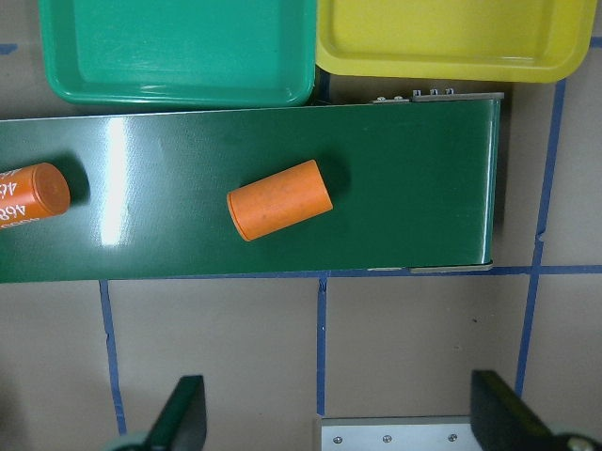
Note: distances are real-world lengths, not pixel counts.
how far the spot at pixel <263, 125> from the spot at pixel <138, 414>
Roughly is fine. Approximately 388 mm
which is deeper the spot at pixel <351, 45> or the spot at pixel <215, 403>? The spot at pixel <215, 403>
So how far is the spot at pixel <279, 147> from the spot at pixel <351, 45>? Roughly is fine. Approximately 133 mm
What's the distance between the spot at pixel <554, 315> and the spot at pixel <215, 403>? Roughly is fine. Approximately 410 mm
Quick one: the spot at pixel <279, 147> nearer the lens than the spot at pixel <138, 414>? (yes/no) Yes
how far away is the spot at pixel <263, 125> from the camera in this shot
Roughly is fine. Approximately 378 mm
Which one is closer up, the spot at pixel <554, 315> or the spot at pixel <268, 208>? The spot at pixel <268, 208>
